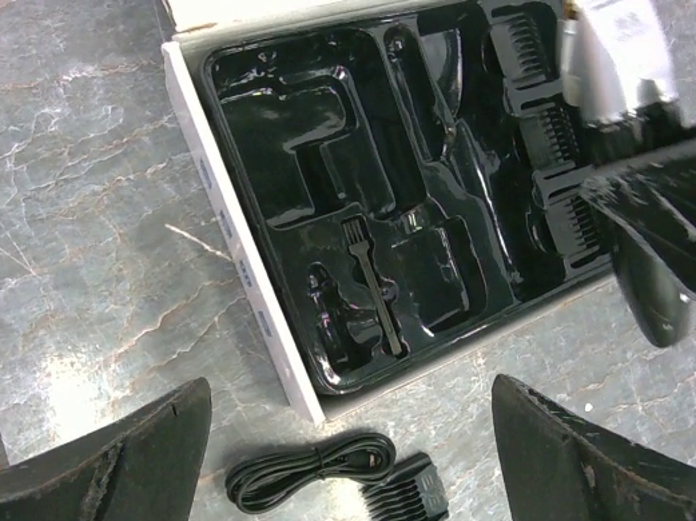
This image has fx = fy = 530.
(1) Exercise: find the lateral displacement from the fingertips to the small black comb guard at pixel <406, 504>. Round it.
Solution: 4 cm right to line up with the small black comb guard at pixel <406, 504>.
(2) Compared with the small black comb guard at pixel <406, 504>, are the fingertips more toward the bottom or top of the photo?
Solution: The fingertips are nearer the top of the photo than the small black comb guard at pixel <406, 504>.
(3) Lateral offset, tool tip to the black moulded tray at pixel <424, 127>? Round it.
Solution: 4 cm right or so.
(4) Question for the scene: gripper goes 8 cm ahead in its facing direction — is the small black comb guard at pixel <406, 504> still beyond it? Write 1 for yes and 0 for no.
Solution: 0
